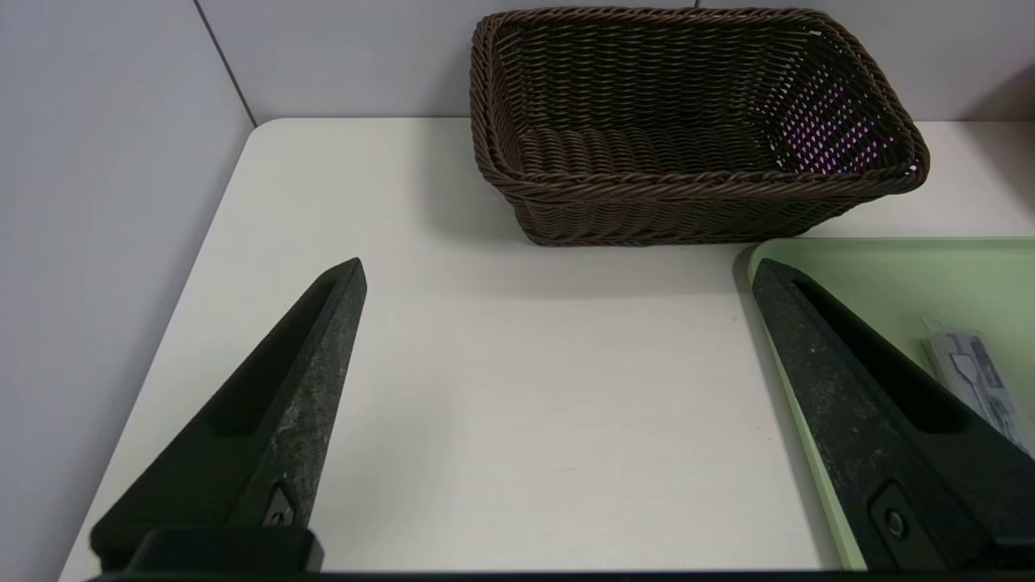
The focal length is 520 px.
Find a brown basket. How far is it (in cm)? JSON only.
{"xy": [681, 126], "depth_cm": 48.2}
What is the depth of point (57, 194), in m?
0.293
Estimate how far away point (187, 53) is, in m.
0.408
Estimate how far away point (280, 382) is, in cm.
7.9
